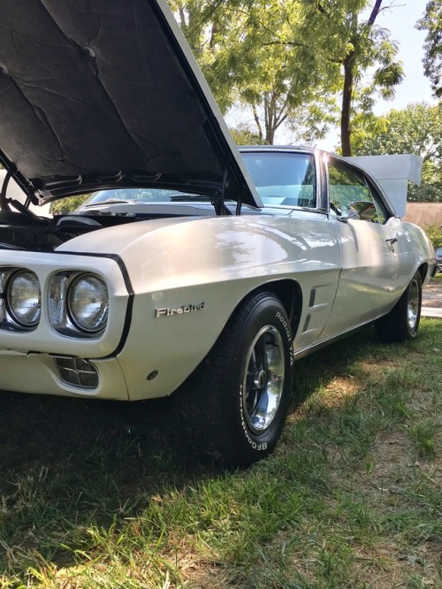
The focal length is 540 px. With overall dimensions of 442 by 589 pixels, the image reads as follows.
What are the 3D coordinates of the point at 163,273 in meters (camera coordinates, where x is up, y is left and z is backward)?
(0.07, 0.19, -1.84)

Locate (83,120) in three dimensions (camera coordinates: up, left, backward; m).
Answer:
(0.89, 0.70, -2.78)

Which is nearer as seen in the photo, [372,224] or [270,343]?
[270,343]

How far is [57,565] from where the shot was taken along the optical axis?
170 centimetres

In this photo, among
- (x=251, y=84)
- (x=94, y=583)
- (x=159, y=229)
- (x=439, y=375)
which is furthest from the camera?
(x=251, y=84)

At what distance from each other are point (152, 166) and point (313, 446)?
1.65 meters

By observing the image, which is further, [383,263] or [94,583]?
[383,263]

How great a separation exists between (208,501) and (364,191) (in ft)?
9.87

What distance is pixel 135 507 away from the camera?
2012 mm

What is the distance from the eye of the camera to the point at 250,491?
208 cm

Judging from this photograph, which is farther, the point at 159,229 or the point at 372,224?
the point at 372,224

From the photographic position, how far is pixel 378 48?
37.5 feet

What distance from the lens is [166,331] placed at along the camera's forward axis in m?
1.87

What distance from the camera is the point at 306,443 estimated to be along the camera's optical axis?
8.59 feet

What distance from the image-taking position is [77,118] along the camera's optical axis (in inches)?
109

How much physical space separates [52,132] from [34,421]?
1.52 m

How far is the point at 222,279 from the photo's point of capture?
6.79 feet

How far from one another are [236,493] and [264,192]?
1891 mm

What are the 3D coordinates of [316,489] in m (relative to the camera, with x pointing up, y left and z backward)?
(-0.79, -0.38, -2.19)

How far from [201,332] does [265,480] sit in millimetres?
664

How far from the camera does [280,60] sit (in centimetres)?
1256

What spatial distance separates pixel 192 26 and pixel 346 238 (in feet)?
34.5

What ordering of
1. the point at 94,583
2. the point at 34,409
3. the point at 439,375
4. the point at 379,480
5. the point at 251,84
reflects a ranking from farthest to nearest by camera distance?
the point at 251,84 > the point at 439,375 > the point at 34,409 > the point at 379,480 > the point at 94,583
